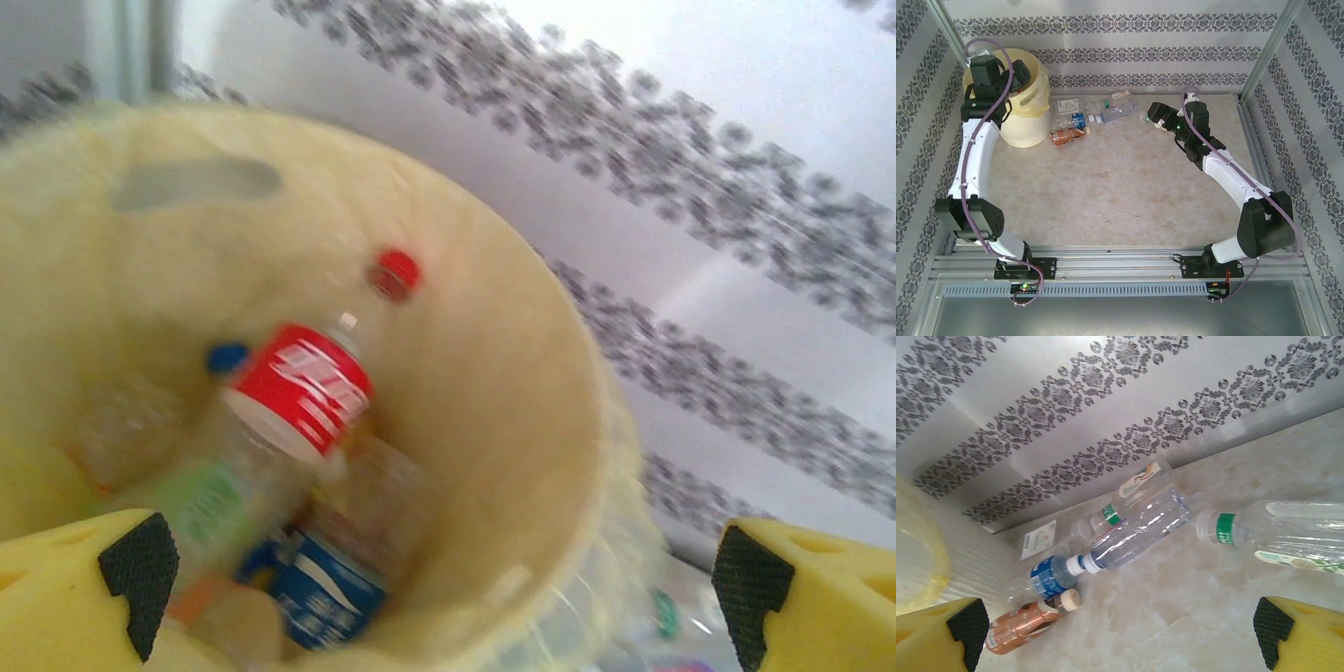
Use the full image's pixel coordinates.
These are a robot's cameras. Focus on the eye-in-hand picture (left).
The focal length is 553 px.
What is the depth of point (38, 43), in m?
0.32
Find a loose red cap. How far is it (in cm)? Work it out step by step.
Pixel: (396, 271)
Edge pixels: (375, 261), (415, 288)
Apparent size = sqrt((415 - 375)**2 + (288 - 261)**2) = 48 px
Actual size ~ 2.9 cm
Depth = focal length * actual size / apparent size = 553 * 2.9 / 48 = 33.4 cm
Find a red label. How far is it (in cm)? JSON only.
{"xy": [297, 390], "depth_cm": 26.4}
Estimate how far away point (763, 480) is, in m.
0.48
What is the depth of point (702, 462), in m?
0.49
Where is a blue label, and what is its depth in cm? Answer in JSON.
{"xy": [325, 588], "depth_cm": 31.3}
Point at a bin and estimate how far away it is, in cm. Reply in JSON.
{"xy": [560, 407], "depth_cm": 26.2}
